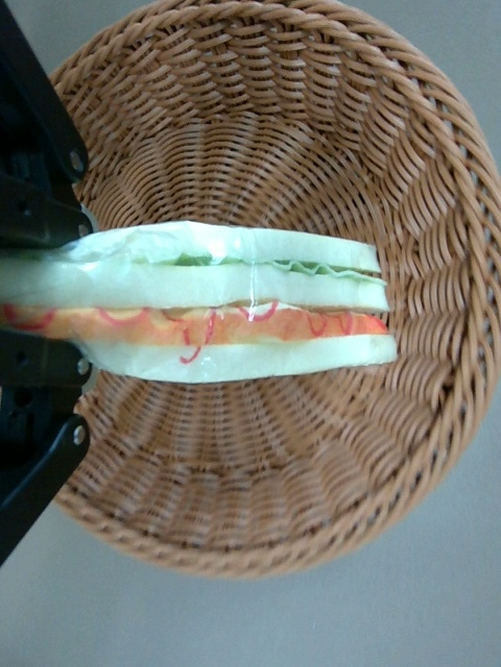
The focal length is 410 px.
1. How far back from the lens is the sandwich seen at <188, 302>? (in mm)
116 millimetres
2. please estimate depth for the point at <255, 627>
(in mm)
250 millimetres
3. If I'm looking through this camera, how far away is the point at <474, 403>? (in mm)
168 millimetres
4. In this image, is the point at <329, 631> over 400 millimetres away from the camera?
no
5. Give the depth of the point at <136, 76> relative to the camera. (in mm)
227 millimetres
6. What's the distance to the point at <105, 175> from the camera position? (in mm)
267 millimetres
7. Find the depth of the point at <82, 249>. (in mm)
109 millimetres
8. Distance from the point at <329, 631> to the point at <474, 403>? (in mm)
167 millimetres
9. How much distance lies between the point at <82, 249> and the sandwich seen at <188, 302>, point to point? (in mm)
32 millimetres
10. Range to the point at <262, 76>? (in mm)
217 millimetres
